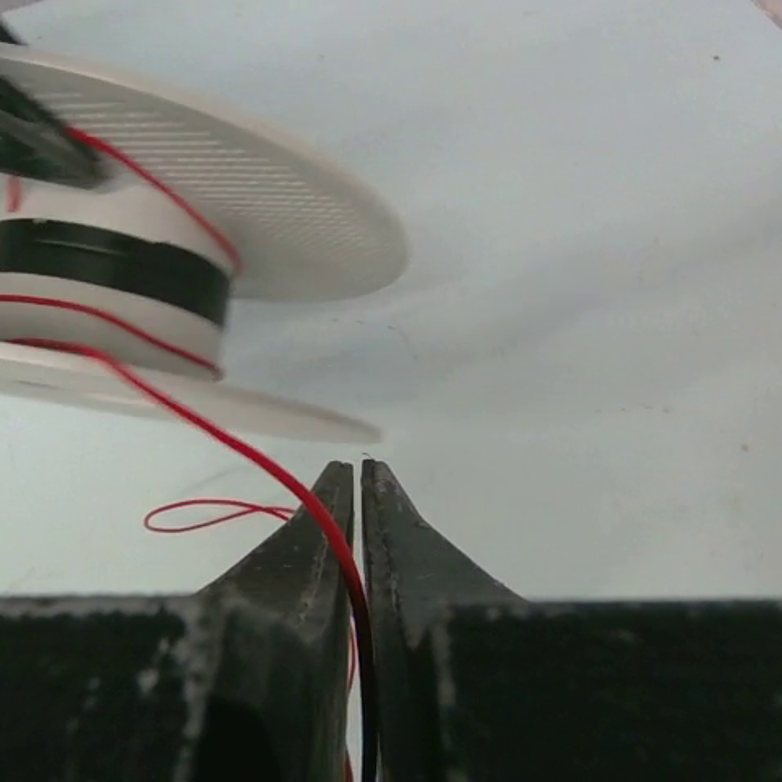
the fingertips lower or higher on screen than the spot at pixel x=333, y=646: higher
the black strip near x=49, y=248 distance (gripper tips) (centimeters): 12
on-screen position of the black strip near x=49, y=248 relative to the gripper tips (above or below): above
